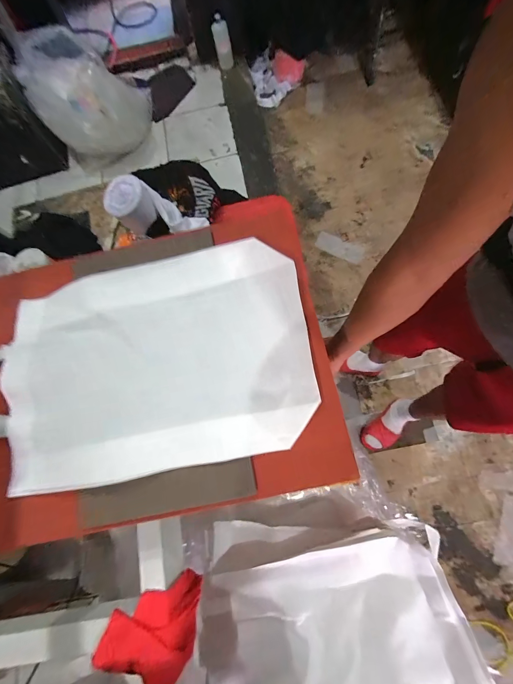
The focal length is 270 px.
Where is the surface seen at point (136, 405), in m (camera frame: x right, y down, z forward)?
(-0.159, 0.084, 0.359)

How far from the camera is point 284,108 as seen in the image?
5.748ft

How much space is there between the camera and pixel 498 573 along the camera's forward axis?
1024mm

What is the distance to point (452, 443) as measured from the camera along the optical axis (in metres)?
1.131

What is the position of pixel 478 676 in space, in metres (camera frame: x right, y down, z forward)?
(0.342, 0.517, 0.418)

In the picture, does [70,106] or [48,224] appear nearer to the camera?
[48,224]

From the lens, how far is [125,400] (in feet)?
1.189

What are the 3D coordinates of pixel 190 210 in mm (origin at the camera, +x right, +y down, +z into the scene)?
(-236, -469, 965)

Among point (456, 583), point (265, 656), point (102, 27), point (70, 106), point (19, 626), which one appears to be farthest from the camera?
point (102, 27)

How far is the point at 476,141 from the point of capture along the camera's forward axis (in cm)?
23.5

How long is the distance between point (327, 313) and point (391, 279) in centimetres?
96.5

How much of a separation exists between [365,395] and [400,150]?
1450 millimetres

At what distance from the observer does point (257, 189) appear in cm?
154.0

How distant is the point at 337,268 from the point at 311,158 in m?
0.758

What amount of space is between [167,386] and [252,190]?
1.485m

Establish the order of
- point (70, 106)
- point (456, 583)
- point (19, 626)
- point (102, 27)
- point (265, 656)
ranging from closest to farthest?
1. point (19, 626)
2. point (265, 656)
3. point (456, 583)
4. point (70, 106)
5. point (102, 27)

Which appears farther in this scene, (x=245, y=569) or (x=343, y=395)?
(x=343, y=395)

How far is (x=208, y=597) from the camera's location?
52.3cm

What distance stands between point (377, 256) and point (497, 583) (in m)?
1.411

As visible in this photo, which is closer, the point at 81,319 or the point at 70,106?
the point at 81,319

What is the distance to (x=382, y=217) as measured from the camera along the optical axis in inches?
56.22

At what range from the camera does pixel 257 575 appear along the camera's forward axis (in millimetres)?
501

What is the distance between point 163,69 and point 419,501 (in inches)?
109.20
